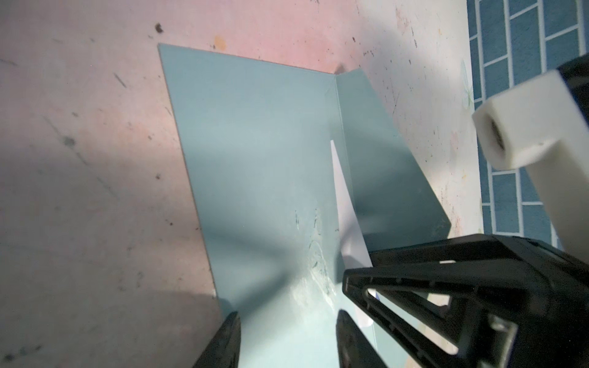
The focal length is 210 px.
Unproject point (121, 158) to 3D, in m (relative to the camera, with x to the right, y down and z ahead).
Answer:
(-0.061, -0.015, 0.076)

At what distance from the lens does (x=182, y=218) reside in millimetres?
87

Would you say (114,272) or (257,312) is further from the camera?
(257,312)

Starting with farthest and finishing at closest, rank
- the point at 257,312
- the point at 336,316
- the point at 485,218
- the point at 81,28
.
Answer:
the point at 485,218 → the point at 336,316 → the point at 257,312 → the point at 81,28

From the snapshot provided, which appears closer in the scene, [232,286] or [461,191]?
[232,286]

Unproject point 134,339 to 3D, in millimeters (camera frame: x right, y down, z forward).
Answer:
(-56, 48, 76)

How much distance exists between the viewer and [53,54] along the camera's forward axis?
67 mm

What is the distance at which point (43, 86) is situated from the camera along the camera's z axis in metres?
0.065

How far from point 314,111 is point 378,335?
0.174 metres

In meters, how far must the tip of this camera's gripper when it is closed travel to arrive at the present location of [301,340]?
0.039

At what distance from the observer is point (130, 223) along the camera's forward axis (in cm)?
7.7

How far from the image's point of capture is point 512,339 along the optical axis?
0.078m

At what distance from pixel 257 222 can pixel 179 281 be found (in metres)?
0.042

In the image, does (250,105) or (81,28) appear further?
(250,105)

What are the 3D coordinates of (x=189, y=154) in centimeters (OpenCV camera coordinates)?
(-4.2, -1.9, 8.9)

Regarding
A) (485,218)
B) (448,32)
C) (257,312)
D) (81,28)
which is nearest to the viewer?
(81,28)

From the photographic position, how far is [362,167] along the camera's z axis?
5.93 inches

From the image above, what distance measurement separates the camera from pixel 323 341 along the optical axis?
133 millimetres

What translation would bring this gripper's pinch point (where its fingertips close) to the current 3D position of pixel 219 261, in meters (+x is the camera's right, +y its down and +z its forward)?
(-0.030, -0.025, 0.001)

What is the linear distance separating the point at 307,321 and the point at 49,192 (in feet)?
0.420

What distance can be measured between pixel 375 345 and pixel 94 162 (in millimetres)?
211

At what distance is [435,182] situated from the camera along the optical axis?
26.7 cm

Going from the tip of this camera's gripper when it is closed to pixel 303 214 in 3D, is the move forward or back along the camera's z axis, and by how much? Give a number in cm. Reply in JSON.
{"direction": "forward", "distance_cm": 3.2}

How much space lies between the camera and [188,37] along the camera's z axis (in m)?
0.091

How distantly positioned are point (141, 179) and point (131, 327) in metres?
0.051

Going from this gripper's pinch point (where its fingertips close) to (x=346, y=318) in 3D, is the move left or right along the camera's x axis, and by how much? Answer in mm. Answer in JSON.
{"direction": "right", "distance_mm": 26}

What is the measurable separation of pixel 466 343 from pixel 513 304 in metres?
0.027
